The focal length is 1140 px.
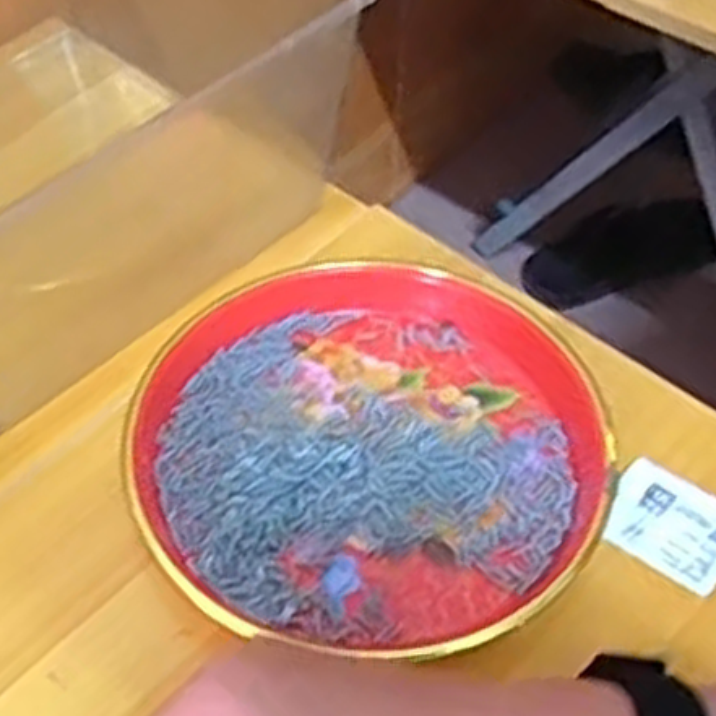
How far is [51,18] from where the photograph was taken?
0.76 m

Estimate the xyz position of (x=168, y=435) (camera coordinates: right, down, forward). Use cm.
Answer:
(-9.2, 3.8, 54.7)

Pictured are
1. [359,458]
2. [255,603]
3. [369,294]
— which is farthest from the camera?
[369,294]

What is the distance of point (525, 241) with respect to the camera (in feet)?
4.10

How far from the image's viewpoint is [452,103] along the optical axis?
1590 mm

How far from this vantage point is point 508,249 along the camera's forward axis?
4.126 ft

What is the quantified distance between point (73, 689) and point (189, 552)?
0.08 metres

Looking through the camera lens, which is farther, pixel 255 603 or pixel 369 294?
pixel 369 294

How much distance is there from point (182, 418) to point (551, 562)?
7.30 inches

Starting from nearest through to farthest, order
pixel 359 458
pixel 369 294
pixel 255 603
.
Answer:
pixel 255 603 → pixel 359 458 → pixel 369 294

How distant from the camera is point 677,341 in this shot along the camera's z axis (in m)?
1.24

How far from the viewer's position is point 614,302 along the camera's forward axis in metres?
1.25

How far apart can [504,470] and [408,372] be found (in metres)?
0.07

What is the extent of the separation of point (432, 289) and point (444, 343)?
2.9 centimetres

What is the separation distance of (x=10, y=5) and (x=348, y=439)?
39.4 cm

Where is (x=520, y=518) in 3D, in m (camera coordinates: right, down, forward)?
(0.073, 0.073, 0.527)

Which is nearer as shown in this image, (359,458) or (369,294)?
(359,458)

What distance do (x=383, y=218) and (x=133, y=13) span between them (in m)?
0.30

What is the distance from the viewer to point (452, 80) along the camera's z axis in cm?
156.9

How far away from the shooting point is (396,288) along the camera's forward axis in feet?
1.99

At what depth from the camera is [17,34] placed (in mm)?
744

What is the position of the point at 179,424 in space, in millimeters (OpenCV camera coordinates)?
(-88, 33, 551)
